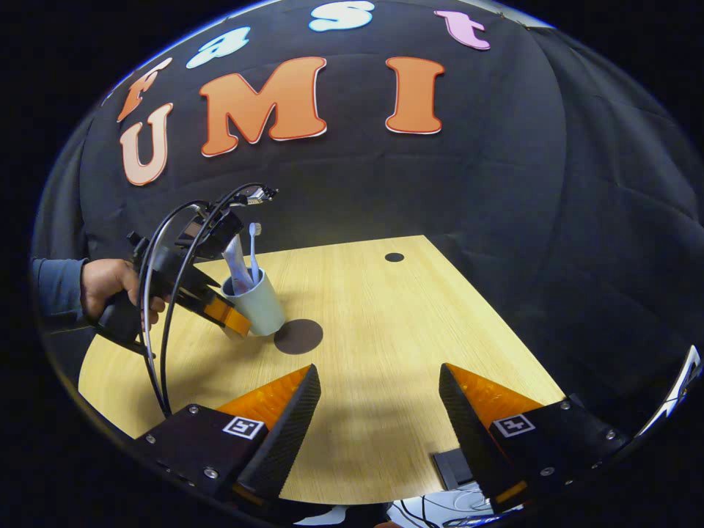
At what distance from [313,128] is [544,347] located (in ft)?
3.83

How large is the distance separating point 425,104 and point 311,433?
80.9cm

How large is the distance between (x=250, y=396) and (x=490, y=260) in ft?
2.58

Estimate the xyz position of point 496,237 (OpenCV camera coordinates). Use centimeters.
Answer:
(45.4, -9.8, 64.0)

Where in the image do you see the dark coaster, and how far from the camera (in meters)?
[298,336], 0.401 meters

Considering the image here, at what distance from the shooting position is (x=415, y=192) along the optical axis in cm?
64.4

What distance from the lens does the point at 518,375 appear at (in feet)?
0.84

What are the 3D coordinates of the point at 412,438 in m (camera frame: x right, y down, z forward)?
(0.069, 0.249, 0.211)

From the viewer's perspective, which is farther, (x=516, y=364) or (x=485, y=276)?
(x=485, y=276)

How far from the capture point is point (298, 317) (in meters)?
0.45

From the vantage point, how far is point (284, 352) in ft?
1.21

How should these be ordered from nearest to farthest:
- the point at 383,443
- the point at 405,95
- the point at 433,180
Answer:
the point at 383,443, the point at 405,95, the point at 433,180

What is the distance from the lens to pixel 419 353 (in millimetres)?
339

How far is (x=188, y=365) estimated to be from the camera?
33.1 cm

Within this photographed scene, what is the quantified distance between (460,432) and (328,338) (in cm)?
33.0

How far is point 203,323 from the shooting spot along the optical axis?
451 mm

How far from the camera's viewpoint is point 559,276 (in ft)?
1.72

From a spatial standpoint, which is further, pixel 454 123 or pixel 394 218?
pixel 394 218
